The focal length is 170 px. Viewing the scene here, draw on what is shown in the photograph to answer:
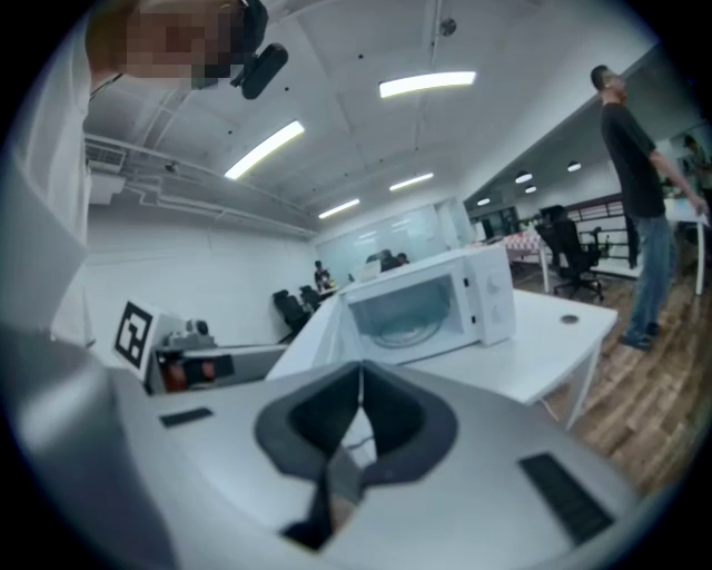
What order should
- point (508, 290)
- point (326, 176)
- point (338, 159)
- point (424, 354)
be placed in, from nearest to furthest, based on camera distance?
point (508, 290)
point (424, 354)
point (338, 159)
point (326, 176)

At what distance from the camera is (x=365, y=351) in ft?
1.623

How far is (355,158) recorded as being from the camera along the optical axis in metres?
3.796

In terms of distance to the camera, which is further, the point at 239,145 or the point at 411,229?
the point at 411,229

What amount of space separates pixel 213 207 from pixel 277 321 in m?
2.568

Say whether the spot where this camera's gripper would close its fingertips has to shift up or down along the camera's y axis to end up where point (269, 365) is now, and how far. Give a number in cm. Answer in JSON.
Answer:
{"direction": "down", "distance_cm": 2.8}

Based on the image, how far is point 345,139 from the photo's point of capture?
3022mm

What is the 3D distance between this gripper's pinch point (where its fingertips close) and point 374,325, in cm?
58.2

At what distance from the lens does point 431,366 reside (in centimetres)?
39.1

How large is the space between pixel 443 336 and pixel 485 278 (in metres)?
0.201

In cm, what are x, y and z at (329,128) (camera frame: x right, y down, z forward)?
(-59.7, -292.7, 257.0)

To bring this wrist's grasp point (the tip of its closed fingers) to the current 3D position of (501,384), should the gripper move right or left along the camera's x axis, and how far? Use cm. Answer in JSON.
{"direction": "right", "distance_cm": 29.1}

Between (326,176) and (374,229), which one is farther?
(374,229)

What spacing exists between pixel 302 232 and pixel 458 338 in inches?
209.57

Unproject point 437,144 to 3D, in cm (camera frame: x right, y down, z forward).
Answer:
(209.3, -366.8, 356.8)

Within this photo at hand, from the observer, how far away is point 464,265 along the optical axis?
0.371 metres

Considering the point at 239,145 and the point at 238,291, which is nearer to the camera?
the point at 239,145

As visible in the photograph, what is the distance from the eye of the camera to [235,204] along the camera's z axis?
9.128ft

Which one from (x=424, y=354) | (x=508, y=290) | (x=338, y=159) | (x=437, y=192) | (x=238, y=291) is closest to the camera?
(x=508, y=290)

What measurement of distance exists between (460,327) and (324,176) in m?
4.949

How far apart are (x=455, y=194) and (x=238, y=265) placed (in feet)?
20.815

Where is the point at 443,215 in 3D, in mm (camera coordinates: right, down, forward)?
(2683, -2073, 4916)

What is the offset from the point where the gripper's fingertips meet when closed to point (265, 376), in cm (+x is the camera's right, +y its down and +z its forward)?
(-8.3, 3.9, 2.5)

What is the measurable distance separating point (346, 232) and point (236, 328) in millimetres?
4224

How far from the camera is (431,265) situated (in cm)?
39.5

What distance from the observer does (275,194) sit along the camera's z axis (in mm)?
4026

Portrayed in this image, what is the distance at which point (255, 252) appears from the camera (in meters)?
3.440
